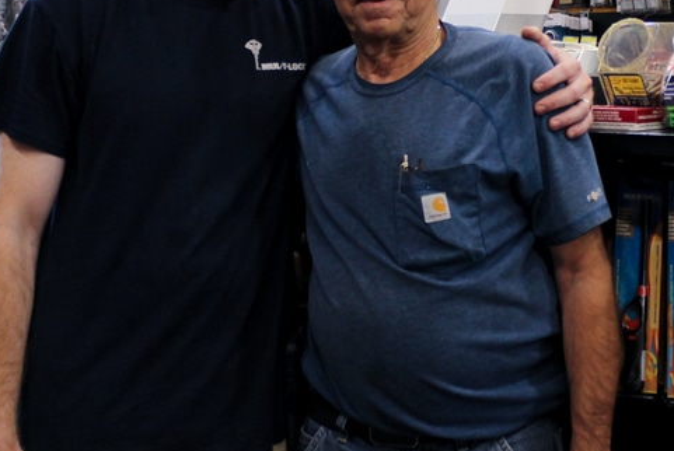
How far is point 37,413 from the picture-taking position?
212 cm

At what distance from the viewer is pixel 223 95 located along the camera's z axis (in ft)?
6.67

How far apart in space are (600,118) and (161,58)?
0.73 m

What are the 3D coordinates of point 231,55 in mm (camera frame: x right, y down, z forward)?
(-170, -279, 2042)

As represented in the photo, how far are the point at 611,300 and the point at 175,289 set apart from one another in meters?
0.70

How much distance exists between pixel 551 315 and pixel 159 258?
64cm

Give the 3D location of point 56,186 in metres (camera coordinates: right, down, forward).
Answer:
(-0.45, -0.07, 2.08)

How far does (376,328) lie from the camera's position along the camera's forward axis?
1.81 meters

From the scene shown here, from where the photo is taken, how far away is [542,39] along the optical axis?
1.90 meters

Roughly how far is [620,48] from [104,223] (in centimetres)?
95

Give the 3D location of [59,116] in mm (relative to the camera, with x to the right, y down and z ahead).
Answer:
(-438, -176, 2037)

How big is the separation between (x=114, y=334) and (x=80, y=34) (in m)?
0.48

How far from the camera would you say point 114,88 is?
203 centimetres

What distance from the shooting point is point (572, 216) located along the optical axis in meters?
1.79

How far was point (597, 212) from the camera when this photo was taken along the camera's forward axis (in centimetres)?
179

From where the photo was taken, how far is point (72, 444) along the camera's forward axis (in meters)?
2.11

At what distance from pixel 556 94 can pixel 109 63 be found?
0.73 m

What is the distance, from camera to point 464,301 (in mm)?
1794
